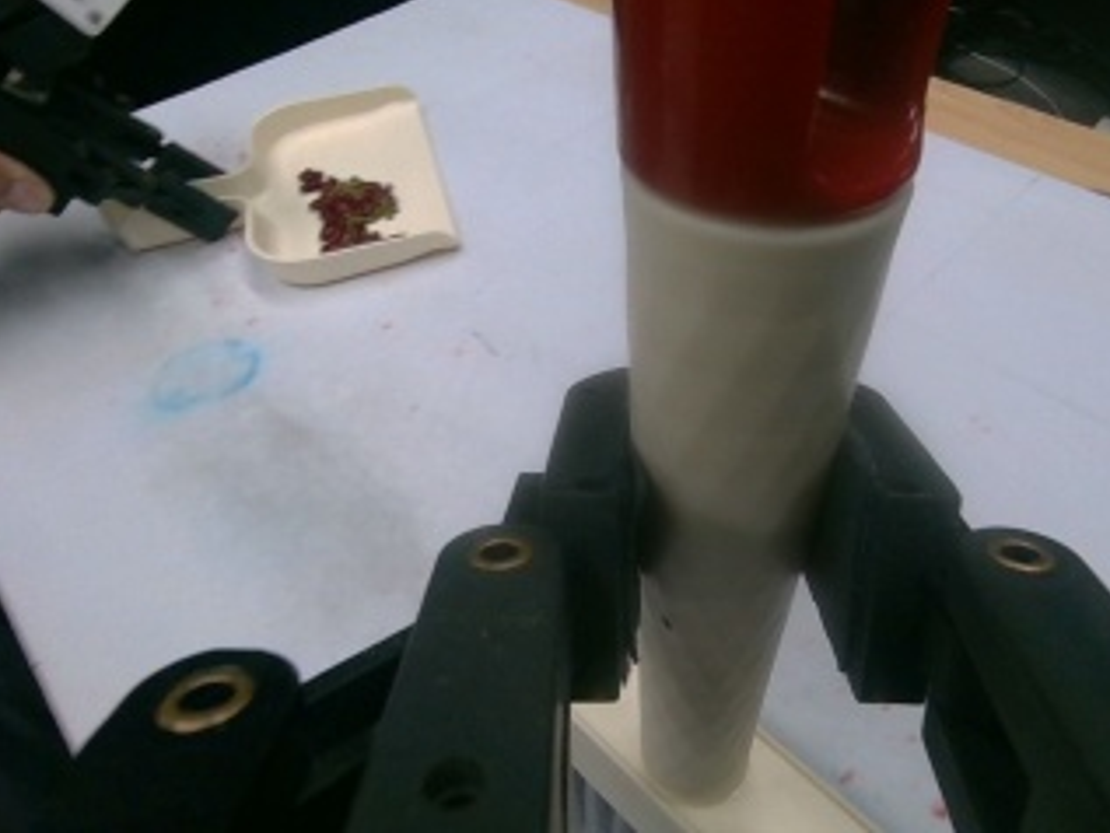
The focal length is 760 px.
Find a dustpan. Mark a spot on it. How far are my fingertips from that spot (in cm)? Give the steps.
Where the fingertips would meet: at (717, 456), depth ~ 11.2 cm
Dustpan: at (393, 141), depth ~ 47.4 cm
Ahead = object depth - fingertip depth = 47.4 - 11.2 = 36.2 cm
Right of the fingertips ~ -17.3 cm
Down from the fingertips ~ -17.6 cm
Total distance = sqrt(ahead**2 + right**2 + down**2) = sqrt(36.2**2 + (-17.3)**2 + (-17.6)**2) = 43.8 cm
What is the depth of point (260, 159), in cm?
45.3
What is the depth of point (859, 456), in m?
0.081
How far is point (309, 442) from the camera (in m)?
0.323
